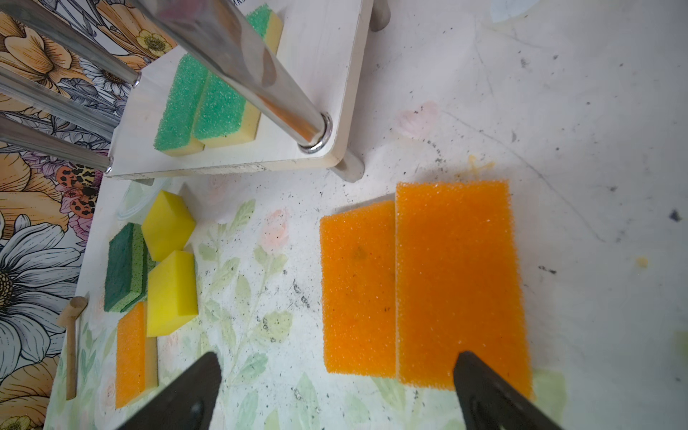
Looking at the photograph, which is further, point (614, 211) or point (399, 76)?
point (399, 76)

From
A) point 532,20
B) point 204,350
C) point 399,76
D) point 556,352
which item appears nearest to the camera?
point 556,352

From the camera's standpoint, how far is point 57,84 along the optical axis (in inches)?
24.18

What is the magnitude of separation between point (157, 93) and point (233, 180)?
0.654 ft

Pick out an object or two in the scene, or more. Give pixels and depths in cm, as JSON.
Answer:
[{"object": "wooden mallet", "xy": [72, 334], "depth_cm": 49.7}]

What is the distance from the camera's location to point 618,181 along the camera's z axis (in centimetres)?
13.7

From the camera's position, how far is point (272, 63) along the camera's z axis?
12.9 centimetres

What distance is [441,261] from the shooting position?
0.480 ft

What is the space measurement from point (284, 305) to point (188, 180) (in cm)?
28.9

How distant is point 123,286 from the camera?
354 mm

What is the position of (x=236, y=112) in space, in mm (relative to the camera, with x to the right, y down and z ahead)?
(-85, -91, 203)

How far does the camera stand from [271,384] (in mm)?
229

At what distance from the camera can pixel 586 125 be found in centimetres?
14.9

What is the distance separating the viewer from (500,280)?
13.6 centimetres

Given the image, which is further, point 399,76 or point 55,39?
point 55,39

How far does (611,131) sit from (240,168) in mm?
267

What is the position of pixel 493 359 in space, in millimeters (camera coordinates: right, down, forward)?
(83, 66, 129)

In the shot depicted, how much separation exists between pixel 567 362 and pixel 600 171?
104 mm
